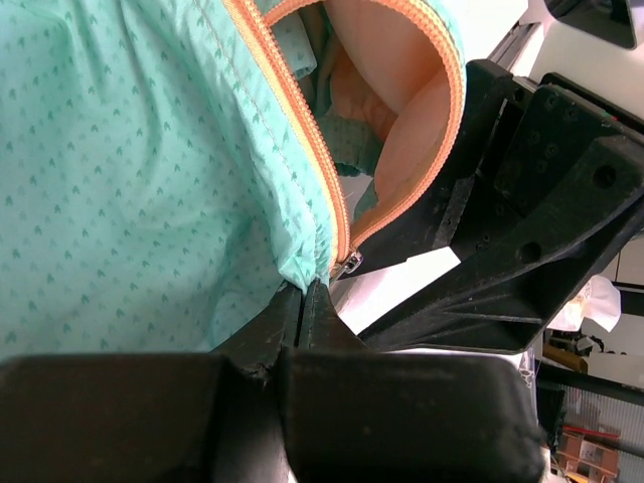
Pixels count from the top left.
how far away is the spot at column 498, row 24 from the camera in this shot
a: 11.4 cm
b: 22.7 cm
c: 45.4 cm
c
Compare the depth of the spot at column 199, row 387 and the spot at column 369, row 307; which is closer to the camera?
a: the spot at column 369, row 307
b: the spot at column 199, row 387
b
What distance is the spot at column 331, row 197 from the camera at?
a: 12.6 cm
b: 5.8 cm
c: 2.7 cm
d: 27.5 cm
a
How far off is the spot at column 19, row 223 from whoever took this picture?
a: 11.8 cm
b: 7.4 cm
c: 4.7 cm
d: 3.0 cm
a
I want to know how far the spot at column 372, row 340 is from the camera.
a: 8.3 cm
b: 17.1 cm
b
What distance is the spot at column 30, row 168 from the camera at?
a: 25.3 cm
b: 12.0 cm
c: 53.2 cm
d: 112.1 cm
b
